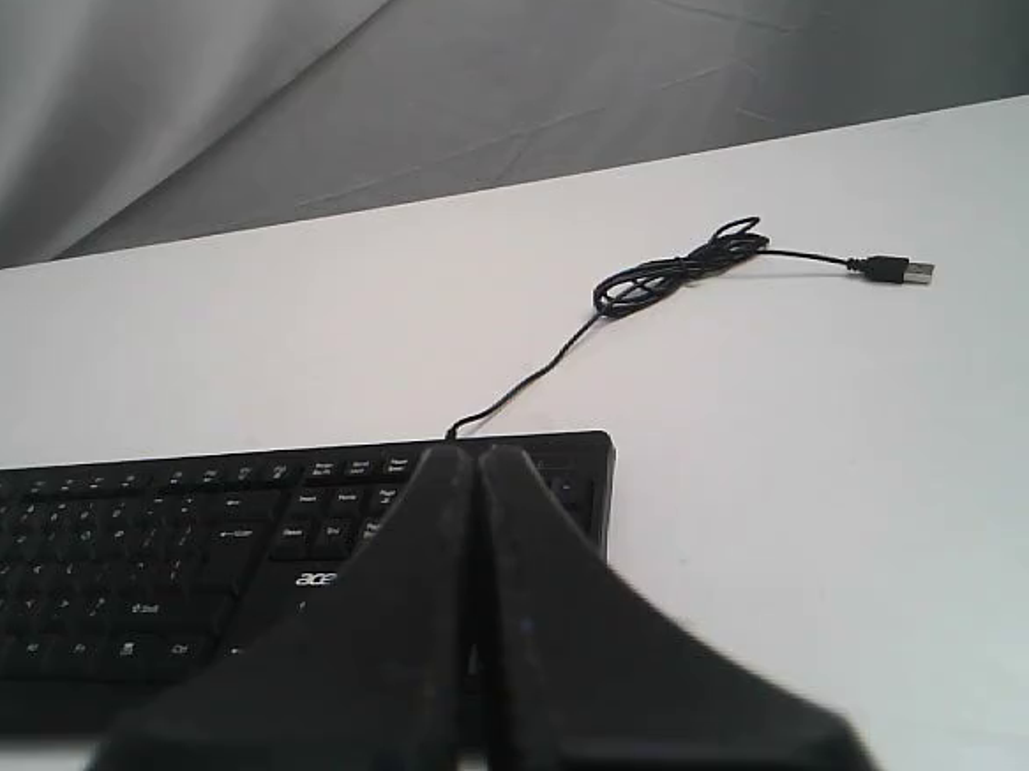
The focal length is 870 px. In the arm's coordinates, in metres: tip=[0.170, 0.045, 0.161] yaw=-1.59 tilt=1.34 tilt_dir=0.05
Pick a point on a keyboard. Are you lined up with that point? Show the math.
Keyboard: at (69, 590)
Going straight down, the gripper lands: below the image
Gap right in the image: about -0.224 m
Gap up in the image: about 0.174 m
Image right, in the arm's axes = (cos(yaw), sin(yaw)) = (cos(-1.59), sin(-1.59)) = (-0.019, -1.000)
Image up, in the arm's axes = (-sin(yaw), cos(yaw)) = (1.000, -0.019)
Move = gap right * image right + gap up * image up = -0.224 * (-0.019, -1.000) + 0.174 * (1.000, -0.019) = (0.178, 0.221) m
Target = tip + move = (0.170, 0.045) + (0.178, 0.221) = (0.348, 0.266) m
Length of the move = sqrt(0.178^2 + 0.221^2) = 0.284 m
Lined up (within 0.02 m)? 0.284 >= 0.02, so no
